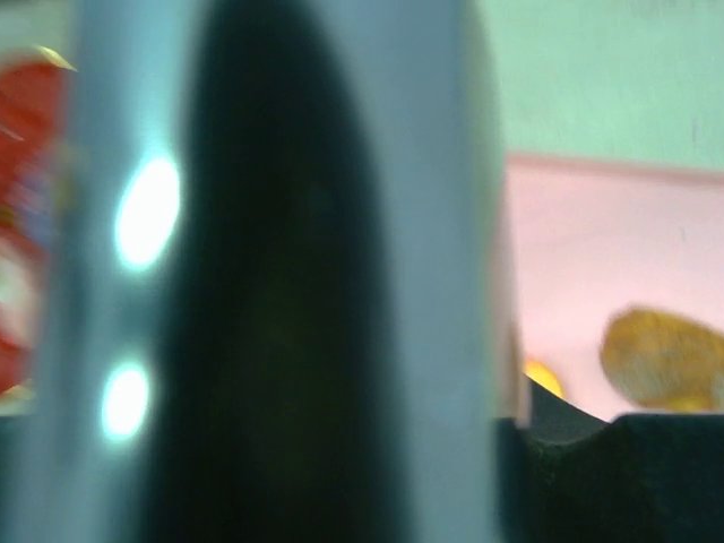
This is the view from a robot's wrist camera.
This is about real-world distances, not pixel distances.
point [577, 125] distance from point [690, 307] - 15 centimetres
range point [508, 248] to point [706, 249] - 13 centimetres
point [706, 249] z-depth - 30 centimetres
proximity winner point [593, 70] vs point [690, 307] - point [690, 307]
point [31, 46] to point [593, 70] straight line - 53 centimetres
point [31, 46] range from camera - 52 centimetres
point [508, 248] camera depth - 34 centimetres
